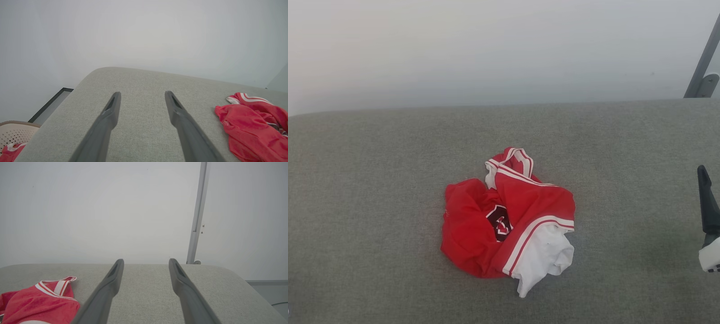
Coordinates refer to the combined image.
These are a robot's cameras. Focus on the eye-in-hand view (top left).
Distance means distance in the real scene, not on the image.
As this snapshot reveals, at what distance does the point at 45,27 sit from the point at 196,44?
0.766 m

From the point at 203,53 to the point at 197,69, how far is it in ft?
0.316

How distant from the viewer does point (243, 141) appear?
8.05 inches

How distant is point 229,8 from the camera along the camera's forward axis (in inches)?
17.48

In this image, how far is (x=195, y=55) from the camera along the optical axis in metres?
0.571

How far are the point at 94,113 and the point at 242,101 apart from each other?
0.408 metres

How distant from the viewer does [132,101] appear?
30.7 centimetres

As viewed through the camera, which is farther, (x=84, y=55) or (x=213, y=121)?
(x=84, y=55)

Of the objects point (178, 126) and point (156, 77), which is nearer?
point (178, 126)

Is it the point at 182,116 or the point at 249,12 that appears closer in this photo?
the point at 182,116

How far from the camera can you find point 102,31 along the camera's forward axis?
0.534 meters

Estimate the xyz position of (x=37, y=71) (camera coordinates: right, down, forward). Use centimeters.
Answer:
(-55.9, -2.9, 55.5)

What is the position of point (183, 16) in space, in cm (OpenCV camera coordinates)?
(17.4, -26.8, 47.2)

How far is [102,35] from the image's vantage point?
54.6 centimetres

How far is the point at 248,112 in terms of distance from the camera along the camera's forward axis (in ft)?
0.765

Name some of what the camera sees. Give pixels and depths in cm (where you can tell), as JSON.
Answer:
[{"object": "garment", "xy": [249, 126], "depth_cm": 21.6}, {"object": "perforated beige basket", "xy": [16, 132]}]

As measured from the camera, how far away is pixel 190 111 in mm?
283

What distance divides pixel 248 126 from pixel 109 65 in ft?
2.011
